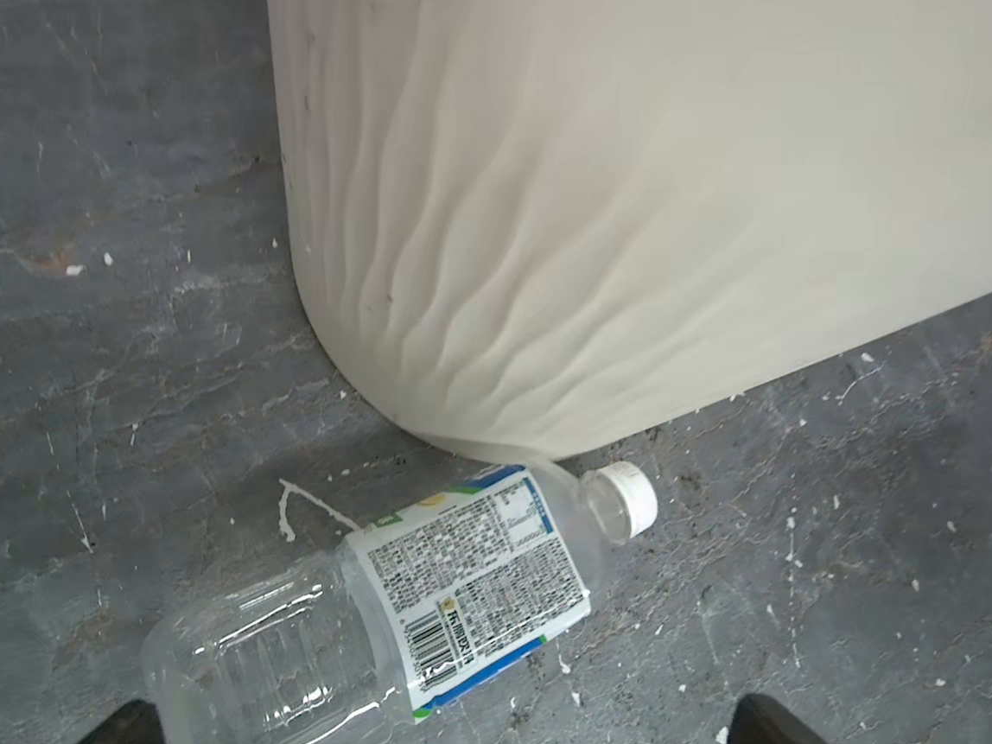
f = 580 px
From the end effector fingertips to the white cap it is 7 inches.
